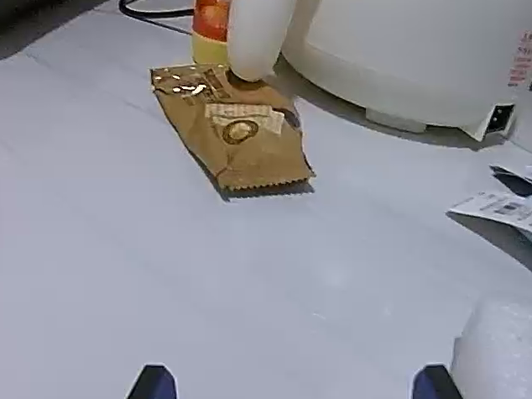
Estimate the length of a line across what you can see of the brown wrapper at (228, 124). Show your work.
Physical size: about 5.9 cm
Endpoints: (181, 138), (292, 106)
Apparent size = sqrt((292 - 181)^2 + (138 - 106)^2) = 116 px
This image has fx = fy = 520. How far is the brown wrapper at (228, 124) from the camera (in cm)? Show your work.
Depth = focal length * physical size / apparent size = 520 * 5.9 / 116 = 26.4 cm
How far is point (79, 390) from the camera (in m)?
0.14
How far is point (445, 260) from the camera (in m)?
0.22
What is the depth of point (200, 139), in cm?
24.3
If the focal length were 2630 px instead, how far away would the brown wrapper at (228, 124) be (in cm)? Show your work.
Depth = focal length * physical size / apparent size = 2630 * 5.9 / 116 = 133.8 cm
